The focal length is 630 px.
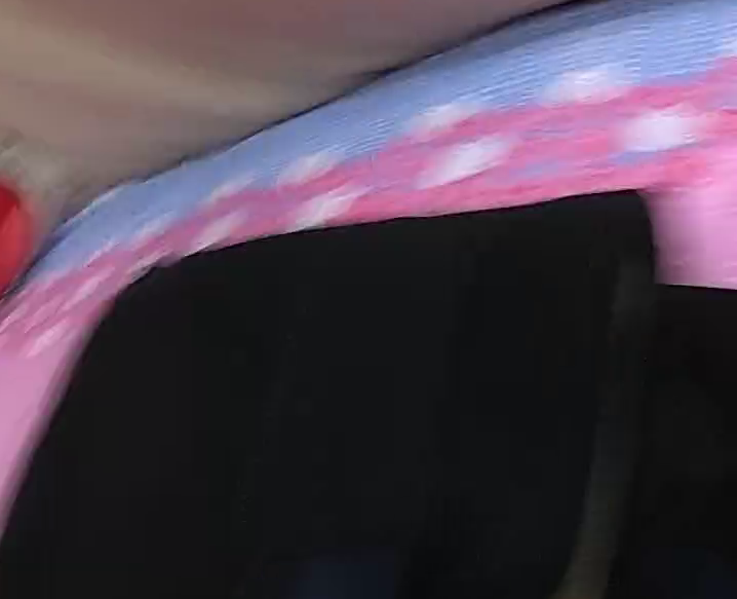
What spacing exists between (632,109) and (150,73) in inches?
15.08

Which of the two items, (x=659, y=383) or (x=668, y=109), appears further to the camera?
(x=668, y=109)

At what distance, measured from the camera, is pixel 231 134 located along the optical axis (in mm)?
550

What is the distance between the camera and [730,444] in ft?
0.405

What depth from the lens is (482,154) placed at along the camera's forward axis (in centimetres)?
31.9

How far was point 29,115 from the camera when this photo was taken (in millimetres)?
576

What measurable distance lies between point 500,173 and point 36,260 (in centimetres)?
66.3

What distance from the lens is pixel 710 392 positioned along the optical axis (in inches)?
5.28

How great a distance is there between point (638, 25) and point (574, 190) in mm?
147

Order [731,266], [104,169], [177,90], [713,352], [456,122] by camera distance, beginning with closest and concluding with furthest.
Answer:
[713,352] → [731,266] → [456,122] → [177,90] → [104,169]

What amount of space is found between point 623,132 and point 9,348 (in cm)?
60.6

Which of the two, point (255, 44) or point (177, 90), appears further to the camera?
point (177, 90)

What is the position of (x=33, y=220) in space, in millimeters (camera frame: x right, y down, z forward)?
(-428, -111, 723)

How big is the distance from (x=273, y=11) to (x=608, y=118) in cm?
22.7

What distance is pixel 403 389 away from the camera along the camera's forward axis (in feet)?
0.634

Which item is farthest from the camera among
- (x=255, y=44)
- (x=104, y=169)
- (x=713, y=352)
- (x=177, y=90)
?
(x=104, y=169)

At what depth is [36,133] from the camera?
60.2cm

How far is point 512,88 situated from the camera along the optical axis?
351 mm

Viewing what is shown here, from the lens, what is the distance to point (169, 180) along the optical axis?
60.3 cm

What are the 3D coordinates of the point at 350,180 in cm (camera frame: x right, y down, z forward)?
(-1.3, -7.1, 38.2)

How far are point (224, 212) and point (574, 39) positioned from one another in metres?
0.268

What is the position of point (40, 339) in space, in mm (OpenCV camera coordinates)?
(-313, 25, 545)

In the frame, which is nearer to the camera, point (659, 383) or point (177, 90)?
point (659, 383)
